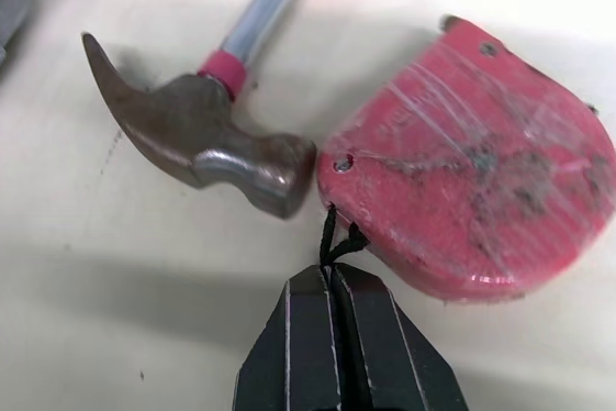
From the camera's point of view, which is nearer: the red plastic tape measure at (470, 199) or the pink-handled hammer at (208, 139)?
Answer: The red plastic tape measure.
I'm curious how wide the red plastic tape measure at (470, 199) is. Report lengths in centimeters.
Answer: 5.2 cm.
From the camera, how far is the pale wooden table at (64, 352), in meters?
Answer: 0.101 m.
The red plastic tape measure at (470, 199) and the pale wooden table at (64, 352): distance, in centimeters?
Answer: 9.5 cm.
